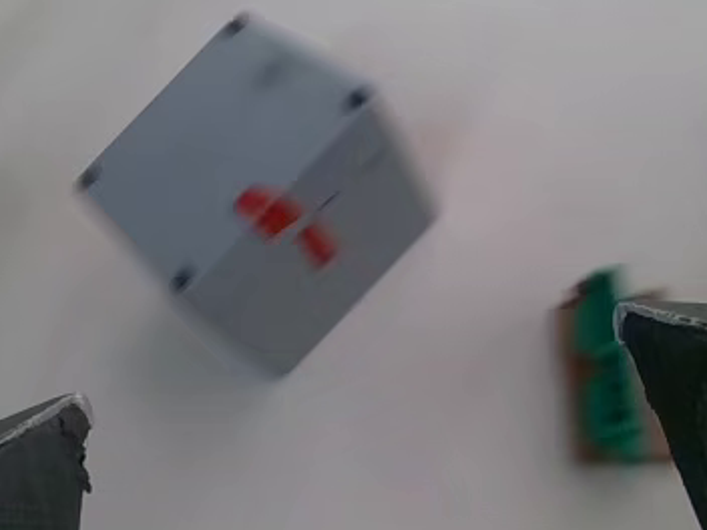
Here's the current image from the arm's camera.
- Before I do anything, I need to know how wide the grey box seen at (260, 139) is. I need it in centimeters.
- Somewhere near 8.6 cm.
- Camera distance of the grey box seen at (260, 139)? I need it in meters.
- Close to 0.211 m.
